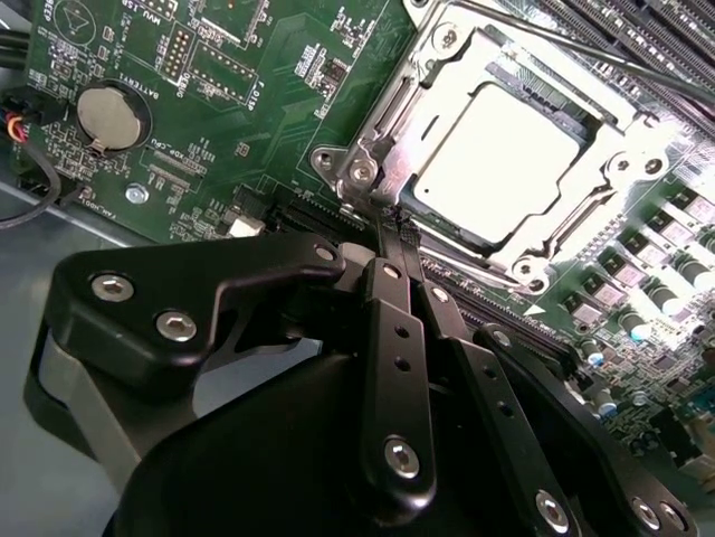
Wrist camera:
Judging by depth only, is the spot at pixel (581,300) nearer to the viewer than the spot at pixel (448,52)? nope
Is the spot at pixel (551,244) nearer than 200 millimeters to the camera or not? yep
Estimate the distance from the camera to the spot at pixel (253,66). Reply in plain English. Estimated at 136 millimeters.
